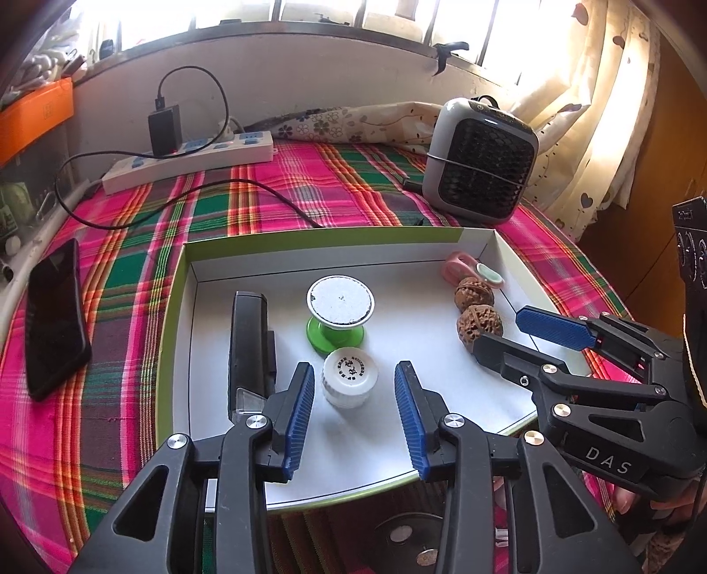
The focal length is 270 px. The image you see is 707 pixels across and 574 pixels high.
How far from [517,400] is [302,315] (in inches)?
5.96

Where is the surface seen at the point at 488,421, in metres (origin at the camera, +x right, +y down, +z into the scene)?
(0.080, 0.072, 0.136)

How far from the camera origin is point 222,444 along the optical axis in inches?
2.73

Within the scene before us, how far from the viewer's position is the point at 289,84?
0.337 meters

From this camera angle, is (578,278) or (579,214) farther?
(579,214)

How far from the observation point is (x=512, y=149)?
8.34 inches

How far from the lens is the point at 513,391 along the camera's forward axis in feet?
0.495

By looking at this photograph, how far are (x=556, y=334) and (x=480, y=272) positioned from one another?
0.241ft

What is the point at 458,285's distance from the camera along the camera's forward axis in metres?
0.200

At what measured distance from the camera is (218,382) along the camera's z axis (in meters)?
0.128

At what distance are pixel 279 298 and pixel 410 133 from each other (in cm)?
38.6

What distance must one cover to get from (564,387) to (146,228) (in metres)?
0.326

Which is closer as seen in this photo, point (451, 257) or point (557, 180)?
point (451, 257)

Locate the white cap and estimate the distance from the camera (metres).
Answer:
(349, 382), 0.123 metres

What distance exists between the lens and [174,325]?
0.388 feet

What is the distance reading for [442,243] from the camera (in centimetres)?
20.5

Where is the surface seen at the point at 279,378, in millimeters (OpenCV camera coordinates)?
(-39, 41, 136)

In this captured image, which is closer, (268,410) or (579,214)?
(268,410)
